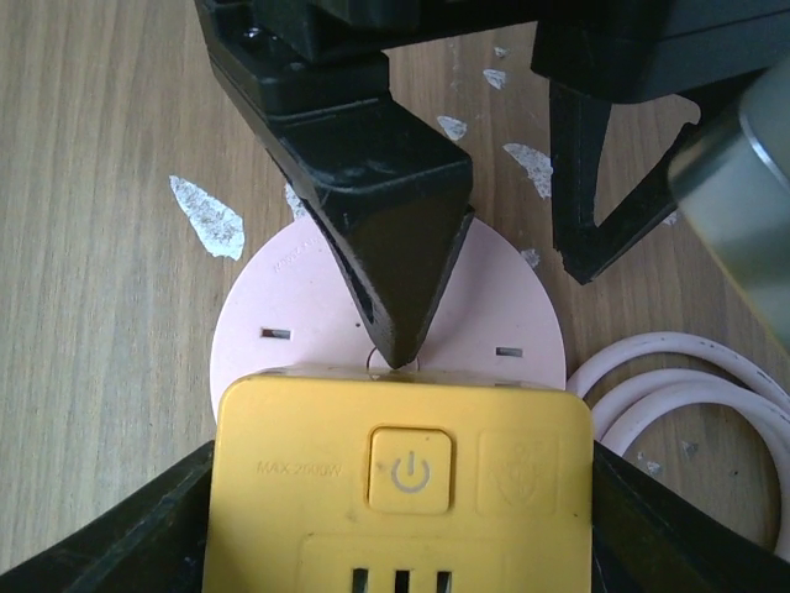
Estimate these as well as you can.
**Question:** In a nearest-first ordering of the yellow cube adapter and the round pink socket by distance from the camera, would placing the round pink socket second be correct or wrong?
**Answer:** Correct.

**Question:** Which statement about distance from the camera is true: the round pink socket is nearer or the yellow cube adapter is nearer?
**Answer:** The yellow cube adapter is nearer.

